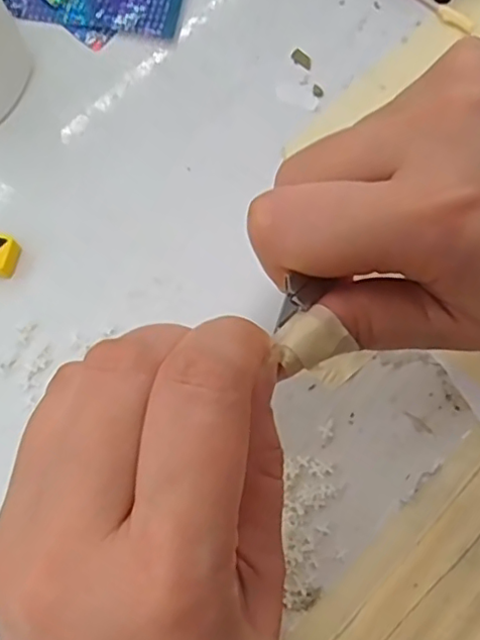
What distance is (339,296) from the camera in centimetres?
15.9

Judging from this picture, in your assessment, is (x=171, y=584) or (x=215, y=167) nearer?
(x=171, y=584)

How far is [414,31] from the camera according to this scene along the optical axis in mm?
292

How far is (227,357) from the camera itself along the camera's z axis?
11.8 cm

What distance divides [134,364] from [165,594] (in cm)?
4.5

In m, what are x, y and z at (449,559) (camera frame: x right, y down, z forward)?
(0.075, 0.086, 0.200)

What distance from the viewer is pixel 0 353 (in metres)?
0.244

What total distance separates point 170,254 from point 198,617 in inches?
6.91

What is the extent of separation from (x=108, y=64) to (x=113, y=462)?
0.228 metres

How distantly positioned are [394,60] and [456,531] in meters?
0.204

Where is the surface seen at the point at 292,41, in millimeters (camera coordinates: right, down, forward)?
(25, -118, 293)

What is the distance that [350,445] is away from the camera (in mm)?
224

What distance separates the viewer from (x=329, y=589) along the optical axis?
0.672ft

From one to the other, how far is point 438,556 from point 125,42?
0.253 meters

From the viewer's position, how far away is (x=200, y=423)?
0.358 ft

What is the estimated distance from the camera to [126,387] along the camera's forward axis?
12.0 centimetres

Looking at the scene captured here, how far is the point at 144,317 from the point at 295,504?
0.310 ft

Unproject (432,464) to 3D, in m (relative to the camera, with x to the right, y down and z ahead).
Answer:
(0.073, 0.056, 0.220)

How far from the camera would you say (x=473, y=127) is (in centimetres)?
14.5
